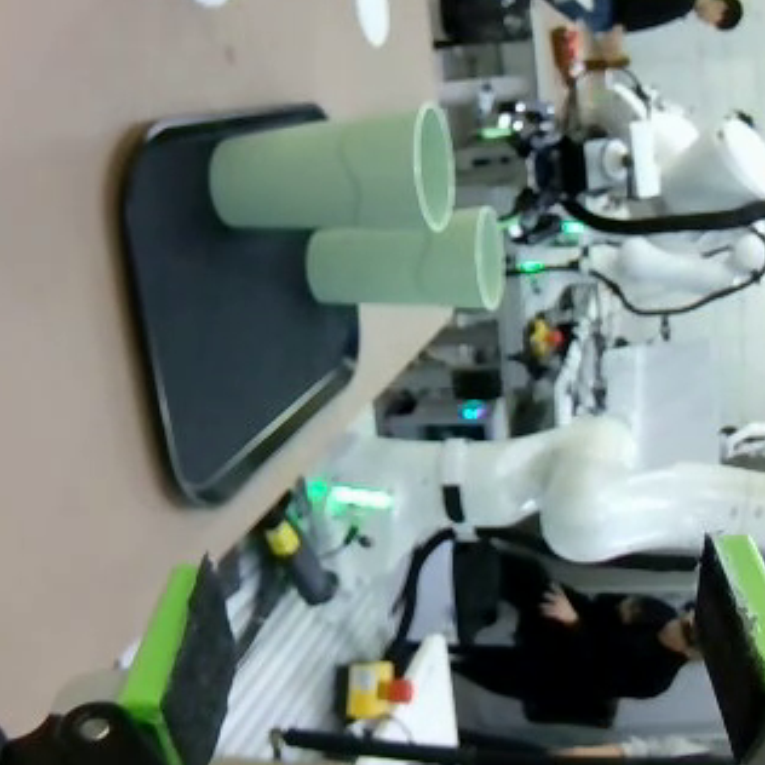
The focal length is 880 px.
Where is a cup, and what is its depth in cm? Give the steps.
Position in the image: (332, 173)
Edges: (209, 167), (453, 167)
Size in pixels = 453 - 209 = 244 px
Actual size ≈ 17.7 cm
Depth = focal length · actual size / size in pixels = 880 · 17.7 / 244 = 63.8 cm
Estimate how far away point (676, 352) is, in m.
2.65
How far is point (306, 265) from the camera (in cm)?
76.7
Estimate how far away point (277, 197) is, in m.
0.60
